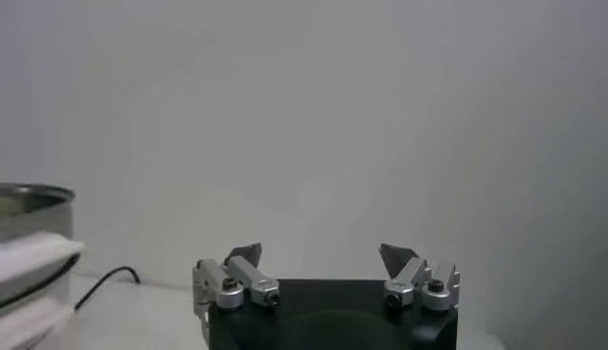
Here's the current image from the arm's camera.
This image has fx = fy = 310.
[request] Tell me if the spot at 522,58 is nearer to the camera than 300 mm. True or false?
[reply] false
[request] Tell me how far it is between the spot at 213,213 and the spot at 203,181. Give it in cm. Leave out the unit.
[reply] 6.2
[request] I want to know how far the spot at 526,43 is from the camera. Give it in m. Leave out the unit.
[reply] 0.446
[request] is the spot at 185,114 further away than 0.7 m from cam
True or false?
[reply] false
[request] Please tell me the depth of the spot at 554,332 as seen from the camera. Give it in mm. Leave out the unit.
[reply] 492
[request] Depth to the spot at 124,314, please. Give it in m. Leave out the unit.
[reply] 0.509
